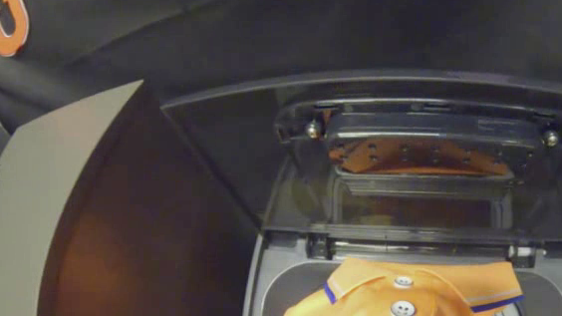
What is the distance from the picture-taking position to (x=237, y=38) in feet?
1.832

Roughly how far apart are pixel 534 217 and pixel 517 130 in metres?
0.128

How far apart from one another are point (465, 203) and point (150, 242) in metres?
0.270

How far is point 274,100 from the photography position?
18.6 cm

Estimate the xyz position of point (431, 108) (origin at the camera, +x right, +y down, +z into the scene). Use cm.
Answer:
(7.8, -3.3, 15.8)

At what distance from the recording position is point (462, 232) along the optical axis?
25.1cm

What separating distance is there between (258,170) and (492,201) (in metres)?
0.184

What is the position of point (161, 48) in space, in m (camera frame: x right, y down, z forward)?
(-0.263, -0.258, 0.586)

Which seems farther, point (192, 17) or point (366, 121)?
point (192, 17)

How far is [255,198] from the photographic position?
0.978 ft

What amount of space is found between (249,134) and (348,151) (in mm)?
69

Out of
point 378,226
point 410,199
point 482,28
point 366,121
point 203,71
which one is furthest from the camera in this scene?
point 203,71

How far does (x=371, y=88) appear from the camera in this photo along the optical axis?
161mm

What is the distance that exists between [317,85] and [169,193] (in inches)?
7.86

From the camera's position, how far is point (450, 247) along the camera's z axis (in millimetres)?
277

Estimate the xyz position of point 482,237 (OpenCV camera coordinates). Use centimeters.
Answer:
(18.8, 8.4, 25.1)

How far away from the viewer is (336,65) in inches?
23.55

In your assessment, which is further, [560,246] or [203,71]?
[203,71]

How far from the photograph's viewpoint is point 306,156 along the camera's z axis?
22.2cm

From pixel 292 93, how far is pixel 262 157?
2.89 inches

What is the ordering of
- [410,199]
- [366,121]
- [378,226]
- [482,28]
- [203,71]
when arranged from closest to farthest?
[366,121], [410,199], [378,226], [482,28], [203,71]

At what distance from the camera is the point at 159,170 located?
288mm

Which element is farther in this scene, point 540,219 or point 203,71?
point 203,71
